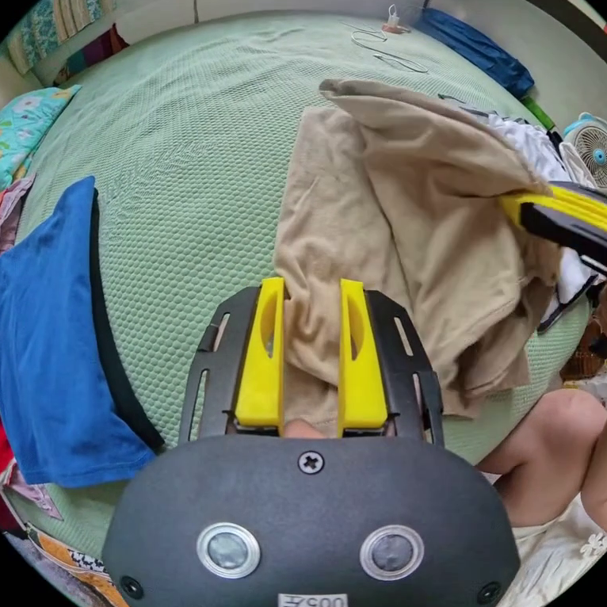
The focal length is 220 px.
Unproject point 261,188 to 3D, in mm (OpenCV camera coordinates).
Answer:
(-48, -128, 228)

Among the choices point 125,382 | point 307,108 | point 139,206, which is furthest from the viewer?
point 307,108

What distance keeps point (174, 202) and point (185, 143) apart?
0.361ft

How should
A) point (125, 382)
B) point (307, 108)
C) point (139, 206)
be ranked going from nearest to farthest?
point (125, 382), point (139, 206), point (307, 108)

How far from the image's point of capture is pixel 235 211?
0.221m

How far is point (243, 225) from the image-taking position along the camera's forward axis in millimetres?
219

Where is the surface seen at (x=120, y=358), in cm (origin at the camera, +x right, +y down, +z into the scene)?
(-19.0, 5.8, 18.2)

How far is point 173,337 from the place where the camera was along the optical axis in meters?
0.194

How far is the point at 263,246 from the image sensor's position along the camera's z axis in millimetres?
216

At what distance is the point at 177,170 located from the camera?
228 mm

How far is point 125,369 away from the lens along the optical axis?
0.183 metres

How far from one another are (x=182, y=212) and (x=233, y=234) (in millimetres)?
70

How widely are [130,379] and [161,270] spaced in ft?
0.386

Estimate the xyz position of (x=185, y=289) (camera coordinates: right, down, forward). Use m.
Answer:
(-0.116, -0.013, 0.203)

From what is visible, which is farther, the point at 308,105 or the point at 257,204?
the point at 308,105

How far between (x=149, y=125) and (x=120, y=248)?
0.813 feet

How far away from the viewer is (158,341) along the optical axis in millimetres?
192

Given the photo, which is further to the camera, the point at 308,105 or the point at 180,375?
the point at 308,105

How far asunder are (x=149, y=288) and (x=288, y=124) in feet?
0.912

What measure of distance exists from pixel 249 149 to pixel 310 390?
28.9 cm

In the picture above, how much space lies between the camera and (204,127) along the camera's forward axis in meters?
0.245

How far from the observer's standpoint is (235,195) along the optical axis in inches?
8.82

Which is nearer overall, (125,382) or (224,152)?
(125,382)
